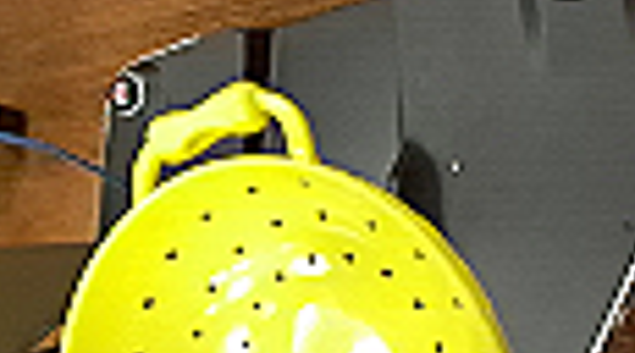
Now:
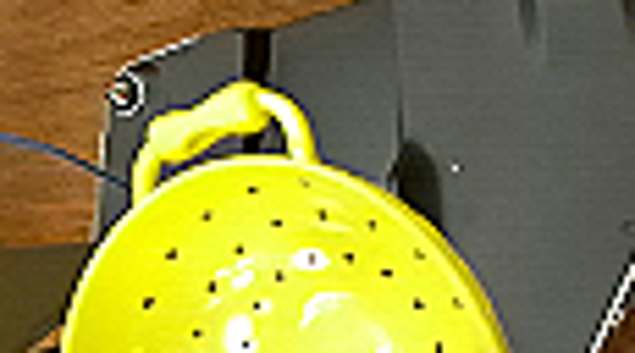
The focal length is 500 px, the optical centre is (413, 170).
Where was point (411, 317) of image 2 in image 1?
moved
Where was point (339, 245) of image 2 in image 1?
moved
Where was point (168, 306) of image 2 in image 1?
moved
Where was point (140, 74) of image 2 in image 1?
on the gripper
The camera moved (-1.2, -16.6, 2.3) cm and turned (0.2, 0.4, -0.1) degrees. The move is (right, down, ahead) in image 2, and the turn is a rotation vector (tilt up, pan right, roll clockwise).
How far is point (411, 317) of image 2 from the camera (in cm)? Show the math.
Same point in image 1: it moved, so can't triangulate
Estimated depth ≈ 14.7 cm
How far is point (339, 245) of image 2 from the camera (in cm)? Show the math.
Same point in image 1: it moved, so can't triangulate
Estimated depth ≈ 15.1 cm
